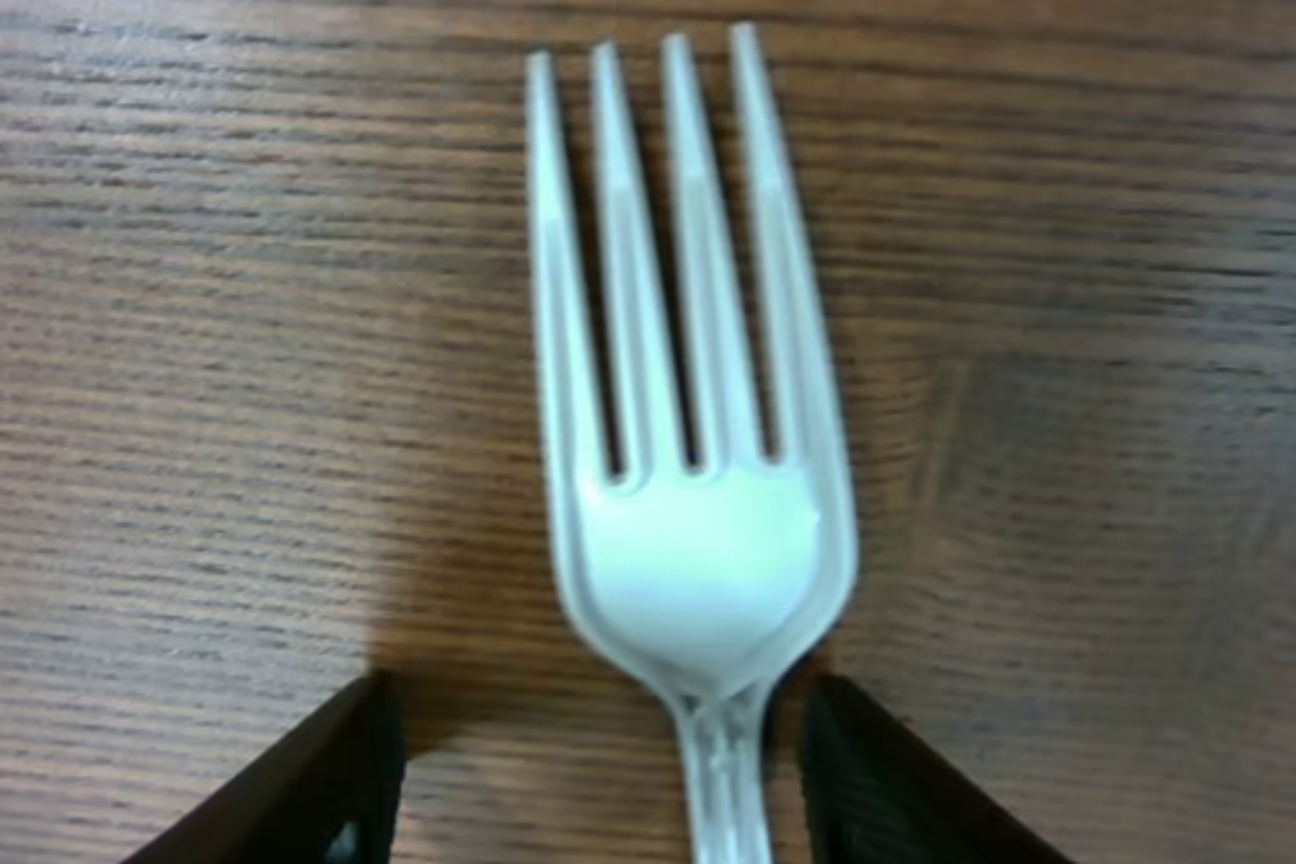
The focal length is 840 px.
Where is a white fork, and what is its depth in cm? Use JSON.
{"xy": [702, 547], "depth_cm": 8.6}
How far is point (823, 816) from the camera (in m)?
0.09
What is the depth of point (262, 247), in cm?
8.2
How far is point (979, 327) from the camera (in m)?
0.08
